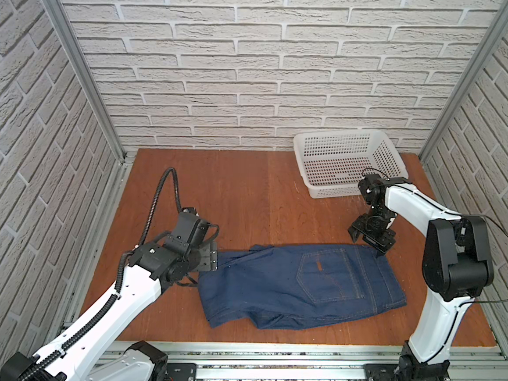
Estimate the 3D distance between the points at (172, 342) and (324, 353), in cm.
39.5
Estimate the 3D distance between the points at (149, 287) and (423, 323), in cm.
53.3
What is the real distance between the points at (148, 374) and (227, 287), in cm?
25.9
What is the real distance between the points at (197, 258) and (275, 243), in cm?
36.7
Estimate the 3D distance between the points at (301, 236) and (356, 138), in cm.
45.8
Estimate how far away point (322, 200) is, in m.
1.110
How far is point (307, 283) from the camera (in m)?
0.875
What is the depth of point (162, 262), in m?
0.540
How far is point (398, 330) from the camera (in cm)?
84.3
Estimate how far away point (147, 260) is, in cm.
53.9
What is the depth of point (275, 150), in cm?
127.5
